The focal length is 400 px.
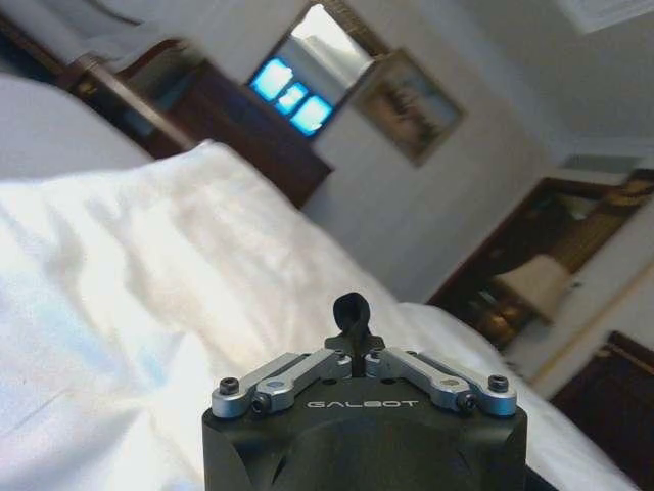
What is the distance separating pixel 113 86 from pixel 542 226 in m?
3.326

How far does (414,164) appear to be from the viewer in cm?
351.4

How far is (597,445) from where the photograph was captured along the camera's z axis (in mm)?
1860

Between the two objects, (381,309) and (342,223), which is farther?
(342,223)

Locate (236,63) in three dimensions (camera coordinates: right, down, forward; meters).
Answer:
(-0.723, -1.462, 3.138)

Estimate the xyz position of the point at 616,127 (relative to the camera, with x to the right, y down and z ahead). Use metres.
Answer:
(2.166, -0.931, 3.012)

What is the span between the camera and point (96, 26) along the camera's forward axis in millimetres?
2892

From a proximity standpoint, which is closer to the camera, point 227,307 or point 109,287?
point 109,287

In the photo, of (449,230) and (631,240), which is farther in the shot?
(449,230)

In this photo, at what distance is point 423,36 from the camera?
3.243m

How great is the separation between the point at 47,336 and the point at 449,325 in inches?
58.94

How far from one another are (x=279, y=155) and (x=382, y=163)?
39.78 inches

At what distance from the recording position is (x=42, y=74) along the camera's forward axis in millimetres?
2677

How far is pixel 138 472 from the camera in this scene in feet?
0.683

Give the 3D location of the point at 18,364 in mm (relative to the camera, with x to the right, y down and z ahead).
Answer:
(-158, 58, 203)

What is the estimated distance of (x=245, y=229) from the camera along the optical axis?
71.9 cm

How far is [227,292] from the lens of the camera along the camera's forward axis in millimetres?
431

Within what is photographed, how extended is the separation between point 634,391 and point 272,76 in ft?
10.006

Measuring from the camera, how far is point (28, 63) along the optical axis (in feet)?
8.730

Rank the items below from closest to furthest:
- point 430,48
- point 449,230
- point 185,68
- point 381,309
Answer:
point 381,309 < point 185,68 < point 430,48 < point 449,230

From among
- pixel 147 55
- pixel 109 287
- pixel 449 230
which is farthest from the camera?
pixel 449 230

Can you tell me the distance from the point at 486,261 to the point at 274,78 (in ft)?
7.887

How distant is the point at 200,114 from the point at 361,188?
144.3 cm
